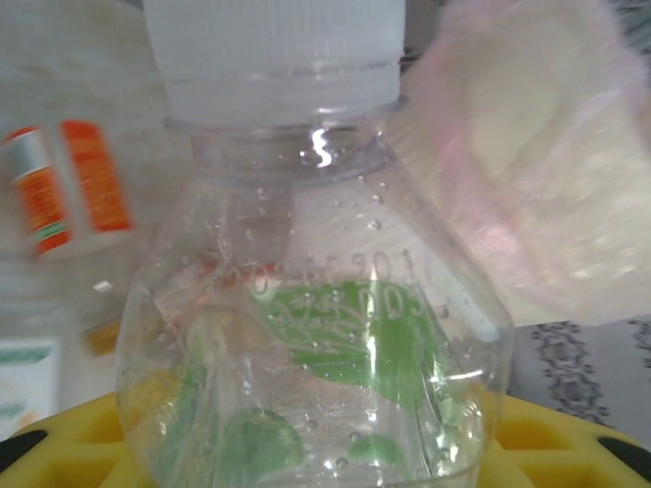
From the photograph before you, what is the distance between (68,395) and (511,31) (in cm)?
33.9

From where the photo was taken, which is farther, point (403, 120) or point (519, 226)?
point (403, 120)

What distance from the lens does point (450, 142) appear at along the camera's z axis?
23.2cm

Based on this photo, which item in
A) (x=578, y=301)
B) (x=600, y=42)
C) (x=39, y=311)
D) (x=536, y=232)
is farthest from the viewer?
(x=39, y=311)

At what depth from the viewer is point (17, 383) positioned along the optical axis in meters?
0.202

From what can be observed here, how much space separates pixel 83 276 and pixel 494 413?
29.3 centimetres

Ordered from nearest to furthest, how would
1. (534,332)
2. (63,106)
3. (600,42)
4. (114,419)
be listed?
(114,419) < (600,42) < (63,106) < (534,332)

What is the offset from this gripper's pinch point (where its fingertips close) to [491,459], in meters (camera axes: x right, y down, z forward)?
(0.025, -0.003, -0.035)

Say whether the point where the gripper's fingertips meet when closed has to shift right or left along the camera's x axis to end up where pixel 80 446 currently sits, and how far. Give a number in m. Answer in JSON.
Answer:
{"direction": "left", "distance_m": 0.036}

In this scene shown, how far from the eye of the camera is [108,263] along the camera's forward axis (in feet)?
0.983

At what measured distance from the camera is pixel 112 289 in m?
0.295

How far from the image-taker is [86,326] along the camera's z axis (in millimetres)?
277

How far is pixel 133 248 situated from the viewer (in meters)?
0.316

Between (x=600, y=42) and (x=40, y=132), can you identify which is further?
(x=40, y=132)

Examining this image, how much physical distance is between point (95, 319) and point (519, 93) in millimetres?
301

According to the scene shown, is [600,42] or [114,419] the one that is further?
[600,42]

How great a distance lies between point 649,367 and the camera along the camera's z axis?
539 mm

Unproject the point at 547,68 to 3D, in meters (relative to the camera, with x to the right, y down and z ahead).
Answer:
(0.109, -0.085, 0.188)

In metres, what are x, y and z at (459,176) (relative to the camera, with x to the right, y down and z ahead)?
(0.080, -0.040, 0.228)

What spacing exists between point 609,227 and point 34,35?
1.394ft

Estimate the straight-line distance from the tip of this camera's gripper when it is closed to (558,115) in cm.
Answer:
17.4

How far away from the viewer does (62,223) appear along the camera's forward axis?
0.788 ft

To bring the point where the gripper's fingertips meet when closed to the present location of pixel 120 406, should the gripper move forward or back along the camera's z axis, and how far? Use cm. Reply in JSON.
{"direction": "back", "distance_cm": 2.2}

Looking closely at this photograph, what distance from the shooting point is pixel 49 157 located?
241 mm

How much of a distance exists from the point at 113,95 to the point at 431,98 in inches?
10.74

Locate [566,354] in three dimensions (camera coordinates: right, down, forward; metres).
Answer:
(0.383, 0.166, 0.614)

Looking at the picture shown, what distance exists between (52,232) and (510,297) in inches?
11.38
